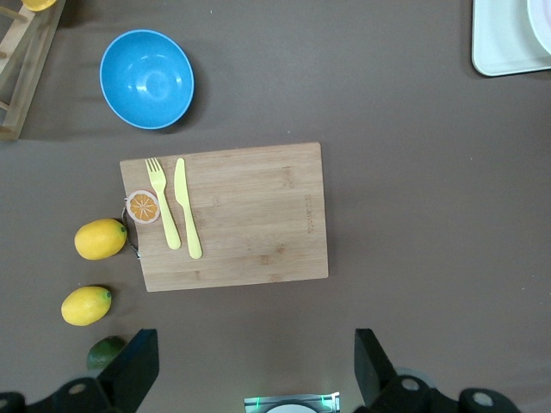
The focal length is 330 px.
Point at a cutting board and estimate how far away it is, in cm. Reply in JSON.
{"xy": [256, 197], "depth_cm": 55.6}
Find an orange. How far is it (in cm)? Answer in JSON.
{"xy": [142, 204], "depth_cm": 55.6}
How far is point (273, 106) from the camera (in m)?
0.53
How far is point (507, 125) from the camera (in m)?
0.54
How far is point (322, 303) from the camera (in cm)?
61.8
